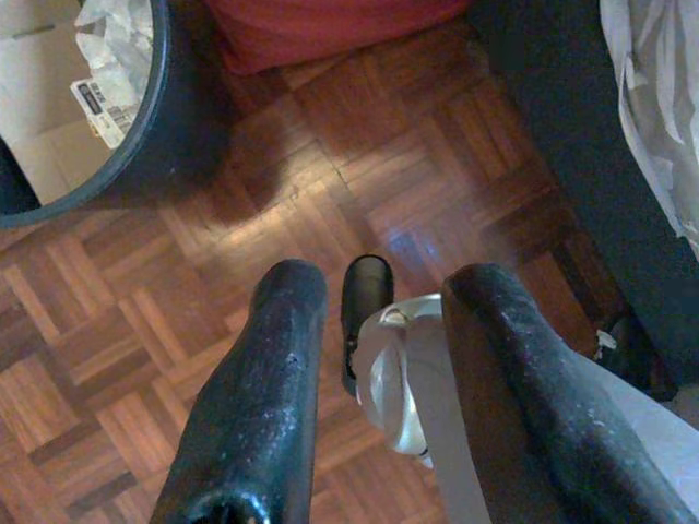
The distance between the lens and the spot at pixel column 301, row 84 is 61.8 cm.
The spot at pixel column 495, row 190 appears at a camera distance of 62.6 cm.
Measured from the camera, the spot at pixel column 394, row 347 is 27.9 cm away.
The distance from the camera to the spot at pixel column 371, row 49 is 61.0 cm.
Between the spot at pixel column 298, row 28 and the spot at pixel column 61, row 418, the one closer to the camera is the spot at pixel column 298, row 28.
